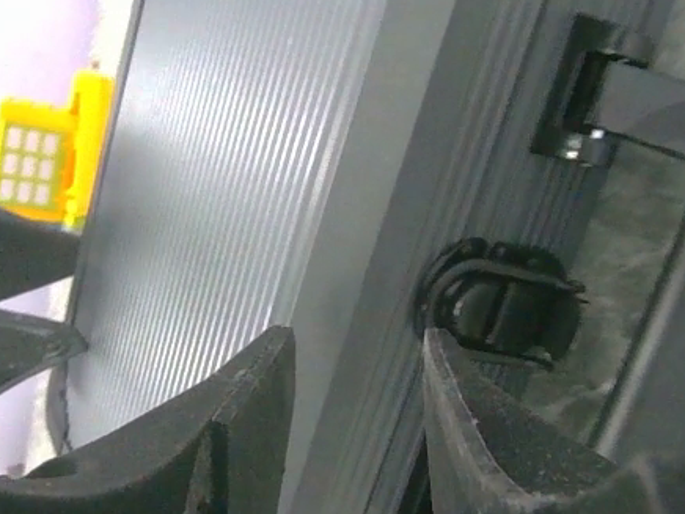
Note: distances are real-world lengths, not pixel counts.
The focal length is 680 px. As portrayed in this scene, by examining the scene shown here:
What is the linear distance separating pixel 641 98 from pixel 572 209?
4.3cm

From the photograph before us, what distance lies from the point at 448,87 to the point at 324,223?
4.4 cm

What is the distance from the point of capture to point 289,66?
19.0cm

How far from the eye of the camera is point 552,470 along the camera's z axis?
2.89 inches

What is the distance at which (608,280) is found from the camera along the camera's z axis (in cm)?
21.1

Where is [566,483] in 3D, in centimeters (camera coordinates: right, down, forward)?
(2.4, 2.4, 7.0)

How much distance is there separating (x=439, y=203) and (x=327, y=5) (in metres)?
0.060

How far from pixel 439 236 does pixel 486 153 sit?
24mm

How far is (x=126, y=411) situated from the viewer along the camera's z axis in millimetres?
262

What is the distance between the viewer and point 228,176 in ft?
0.700

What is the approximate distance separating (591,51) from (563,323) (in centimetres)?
7.3

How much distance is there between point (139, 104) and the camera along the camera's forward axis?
0.285 metres

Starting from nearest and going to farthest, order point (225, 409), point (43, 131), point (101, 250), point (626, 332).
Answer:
1. point (225, 409)
2. point (626, 332)
3. point (101, 250)
4. point (43, 131)

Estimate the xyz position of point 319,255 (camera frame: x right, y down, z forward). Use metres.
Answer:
(-0.005, 0.000, 0.168)

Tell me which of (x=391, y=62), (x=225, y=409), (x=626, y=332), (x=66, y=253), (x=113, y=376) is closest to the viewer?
(x=225, y=409)

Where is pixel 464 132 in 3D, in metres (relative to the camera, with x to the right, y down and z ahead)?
(0.030, -0.030, 0.165)

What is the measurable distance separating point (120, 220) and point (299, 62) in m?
0.137

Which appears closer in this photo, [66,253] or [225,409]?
[225,409]

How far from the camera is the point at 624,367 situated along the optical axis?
18.2cm

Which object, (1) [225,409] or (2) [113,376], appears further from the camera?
(2) [113,376]

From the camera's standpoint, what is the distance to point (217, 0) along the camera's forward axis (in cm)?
23.3

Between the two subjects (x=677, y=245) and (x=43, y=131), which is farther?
(x=43, y=131)

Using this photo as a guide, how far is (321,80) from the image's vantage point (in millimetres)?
176
